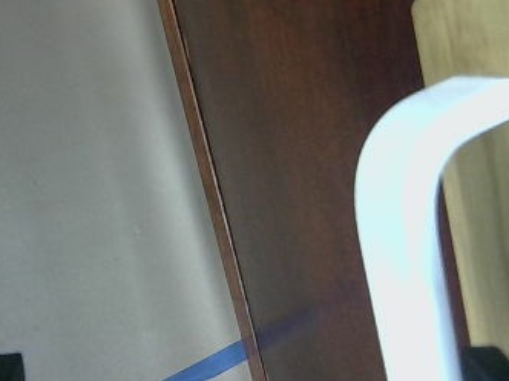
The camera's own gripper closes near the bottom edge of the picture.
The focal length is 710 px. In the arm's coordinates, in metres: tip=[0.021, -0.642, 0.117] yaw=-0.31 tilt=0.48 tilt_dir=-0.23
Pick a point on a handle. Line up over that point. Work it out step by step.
Handle: at (414, 263)
Spot straight below the gripper: (71, 246)
Gap right in the image ≈ 0.015 m
Gap up in the image ≈ 0.031 m (measured parallel to the ground, though from here the point appears below the landing spot)
Image right, in the arm's axes = (cos(yaw), sin(yaw)) = (cos(-0.31), sin(-0.31)) = (0.952, -0.305)
Image up, in the arm's axes = (-sin(yaw), cos(yaw)) = (0.305, 0.952)
Move = gap right × image right + gap up × image up = 0.015 × (0.952, -0.305) + 0.031 × (0.305, 0.952) = (0.024, 0.025) m
Target = tip + move = (0.021, -0.642) + (0.024, 0.025) = (0.045, -0.617) m
Length of the move = √(0.024² + 0.025²) = 0.035 m
Already lined up (within 0.02 m)? 0.035 ≥ 0.02, so no
